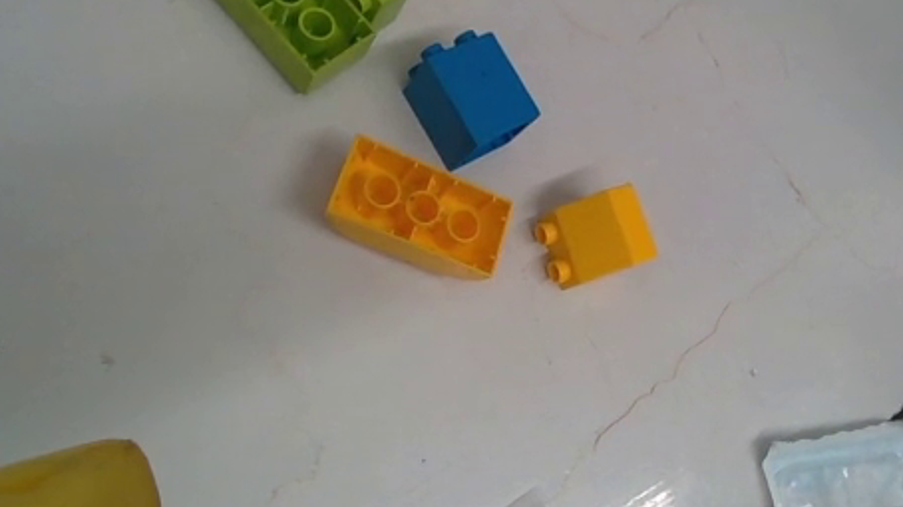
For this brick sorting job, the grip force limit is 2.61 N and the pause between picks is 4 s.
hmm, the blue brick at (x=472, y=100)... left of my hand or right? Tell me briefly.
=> From what I can see, left.
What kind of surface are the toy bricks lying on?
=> They are on a pale, greyish-white surface with thin cracks or scratch marks.
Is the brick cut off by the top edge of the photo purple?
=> No, it is lime green.
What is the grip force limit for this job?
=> The grip force limit is 2.61 N.
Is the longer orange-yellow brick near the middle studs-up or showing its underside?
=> Showing its hollow underside
